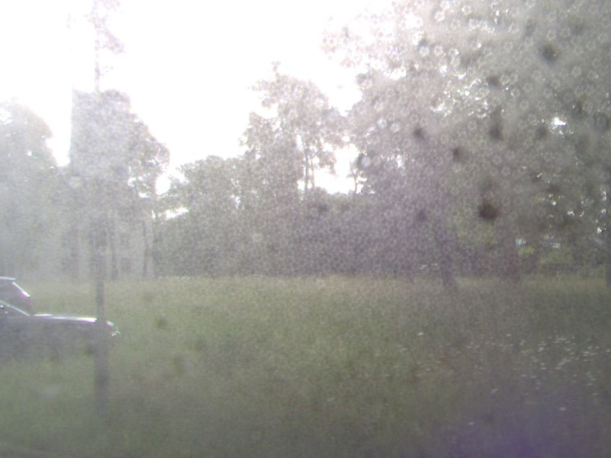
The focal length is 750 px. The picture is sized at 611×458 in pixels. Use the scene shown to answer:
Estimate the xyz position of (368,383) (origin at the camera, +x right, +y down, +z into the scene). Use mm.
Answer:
(522, 1213, 6043)

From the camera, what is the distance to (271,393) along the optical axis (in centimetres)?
627

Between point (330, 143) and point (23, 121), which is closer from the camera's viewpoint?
point (330, 143)

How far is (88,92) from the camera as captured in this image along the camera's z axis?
694 cm

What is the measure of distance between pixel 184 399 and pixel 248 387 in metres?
0.53

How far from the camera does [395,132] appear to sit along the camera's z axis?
2912 centimetres

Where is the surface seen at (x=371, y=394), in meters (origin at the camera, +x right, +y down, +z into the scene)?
(0.52, 1.24, 5.76)

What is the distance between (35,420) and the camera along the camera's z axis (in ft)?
23.3

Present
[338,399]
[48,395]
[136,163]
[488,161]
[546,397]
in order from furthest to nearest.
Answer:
[488,161]
[48,395]
[136,163]
[338,399]
[546,397]

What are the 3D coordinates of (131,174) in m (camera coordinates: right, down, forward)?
(-1.51, -0.45, 7.06)

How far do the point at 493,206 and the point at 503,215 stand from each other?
502 centimetres

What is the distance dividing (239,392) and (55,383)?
8.83 feet

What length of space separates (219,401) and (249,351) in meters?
1.54

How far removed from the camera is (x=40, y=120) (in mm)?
79017

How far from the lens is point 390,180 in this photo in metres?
30.2

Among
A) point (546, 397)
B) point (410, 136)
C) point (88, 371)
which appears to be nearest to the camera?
point (546, 397)

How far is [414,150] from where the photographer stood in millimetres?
29555

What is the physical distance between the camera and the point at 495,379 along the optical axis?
6.29m

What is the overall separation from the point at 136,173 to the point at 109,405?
1.99 meters

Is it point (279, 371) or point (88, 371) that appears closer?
point (279, 371)

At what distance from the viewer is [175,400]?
21.5ft

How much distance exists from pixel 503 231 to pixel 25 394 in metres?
31.2

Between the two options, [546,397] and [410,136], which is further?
[410,136]
